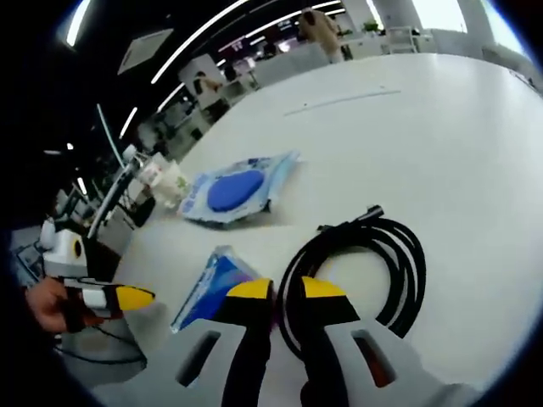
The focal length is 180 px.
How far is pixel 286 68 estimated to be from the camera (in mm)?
850

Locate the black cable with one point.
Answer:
(373, 263)

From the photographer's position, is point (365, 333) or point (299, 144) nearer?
point (365, 333)

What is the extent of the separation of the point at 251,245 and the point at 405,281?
0.152 meters

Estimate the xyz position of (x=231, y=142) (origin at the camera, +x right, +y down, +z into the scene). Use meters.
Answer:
(-0.128, -0.150, 0.451)

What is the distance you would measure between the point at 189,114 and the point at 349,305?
185.43 inches

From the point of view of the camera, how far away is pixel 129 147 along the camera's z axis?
0.888ft

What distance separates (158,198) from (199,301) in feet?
1.003

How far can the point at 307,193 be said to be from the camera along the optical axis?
0.202 metres

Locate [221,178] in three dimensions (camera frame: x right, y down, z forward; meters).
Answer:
(-0.102, -0.037, 0.306)

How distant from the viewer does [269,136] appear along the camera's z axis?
1.181 feet

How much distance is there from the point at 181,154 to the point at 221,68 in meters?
2.225

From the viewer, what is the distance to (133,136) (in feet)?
10.670

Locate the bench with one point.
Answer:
[441,145]

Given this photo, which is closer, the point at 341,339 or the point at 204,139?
the point at 341,339

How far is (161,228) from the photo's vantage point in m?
0.332

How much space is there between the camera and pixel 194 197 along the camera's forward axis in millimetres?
300

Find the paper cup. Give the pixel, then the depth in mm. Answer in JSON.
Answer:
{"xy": [172, 182], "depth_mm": 292}

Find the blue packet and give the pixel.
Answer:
[213, 284]

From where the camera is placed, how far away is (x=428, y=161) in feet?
0.478

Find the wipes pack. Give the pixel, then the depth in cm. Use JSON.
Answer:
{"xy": [236, 190], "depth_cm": 25.4}

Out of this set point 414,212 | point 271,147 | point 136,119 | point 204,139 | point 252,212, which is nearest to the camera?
point 414,212
